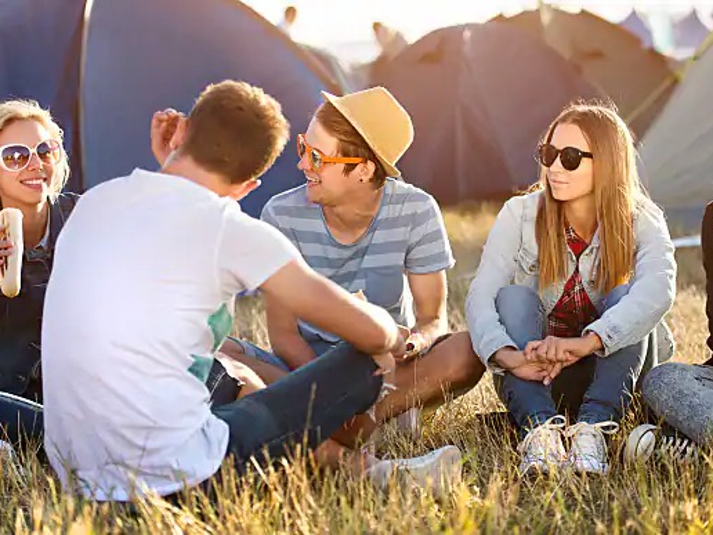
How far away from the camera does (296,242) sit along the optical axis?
407 cm

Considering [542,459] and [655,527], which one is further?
[542,459]

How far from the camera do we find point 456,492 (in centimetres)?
288

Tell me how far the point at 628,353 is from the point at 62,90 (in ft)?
15.1

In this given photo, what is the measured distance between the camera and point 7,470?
3.27m

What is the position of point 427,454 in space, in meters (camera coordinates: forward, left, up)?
(3.35, -0.20, -0.52)

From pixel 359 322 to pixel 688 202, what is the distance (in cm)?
733

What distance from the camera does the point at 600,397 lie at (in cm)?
368

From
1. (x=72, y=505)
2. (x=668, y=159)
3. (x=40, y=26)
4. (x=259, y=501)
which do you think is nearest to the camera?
(x=72, y=505)

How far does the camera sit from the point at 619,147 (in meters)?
3.90

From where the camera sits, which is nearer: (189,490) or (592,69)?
(189,490)

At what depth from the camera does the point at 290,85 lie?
7.61 meters

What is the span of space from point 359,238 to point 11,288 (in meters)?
1.17

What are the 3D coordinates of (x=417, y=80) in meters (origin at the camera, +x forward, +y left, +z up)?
(10.23, -0.52, 1.59)

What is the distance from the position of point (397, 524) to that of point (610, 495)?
2.51 ft

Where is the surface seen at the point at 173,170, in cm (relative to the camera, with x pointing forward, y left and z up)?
(281, 43, 23)

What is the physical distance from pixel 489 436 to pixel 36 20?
15.7 ft

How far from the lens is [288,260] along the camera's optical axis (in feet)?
8.83

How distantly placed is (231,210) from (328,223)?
4.58ft

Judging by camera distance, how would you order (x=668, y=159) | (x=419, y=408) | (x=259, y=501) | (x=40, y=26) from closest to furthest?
(x=259, y=501) < (x=419, y=408) < (x=40, y=26) < (x=668, y=159)

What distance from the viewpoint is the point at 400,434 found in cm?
374

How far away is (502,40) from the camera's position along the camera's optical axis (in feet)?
33.0

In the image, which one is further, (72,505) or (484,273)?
(484,273)
